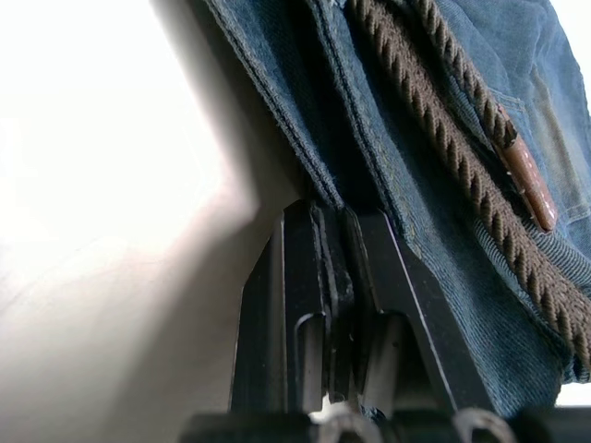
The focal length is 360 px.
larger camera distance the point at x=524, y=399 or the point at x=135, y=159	the point at x=524, y=399
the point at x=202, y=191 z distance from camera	3 inches
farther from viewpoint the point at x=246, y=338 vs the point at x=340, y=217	the point at x=340, y=217
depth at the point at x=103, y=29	3 inches
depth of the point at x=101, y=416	3 inches
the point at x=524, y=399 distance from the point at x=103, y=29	5 inches
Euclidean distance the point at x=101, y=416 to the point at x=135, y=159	2 inches
